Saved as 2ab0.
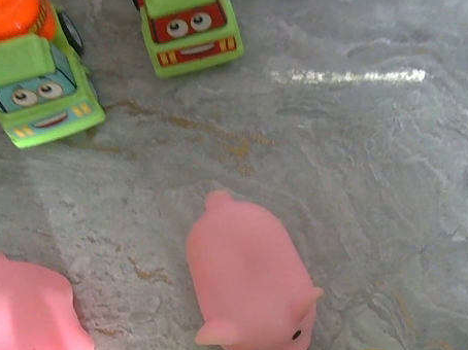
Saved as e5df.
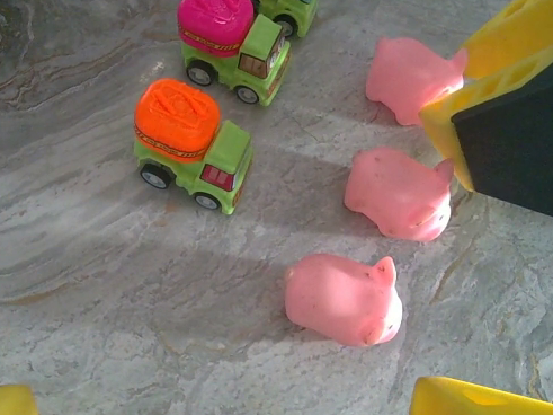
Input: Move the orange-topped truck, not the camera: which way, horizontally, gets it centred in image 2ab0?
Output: right
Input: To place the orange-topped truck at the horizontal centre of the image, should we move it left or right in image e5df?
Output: right
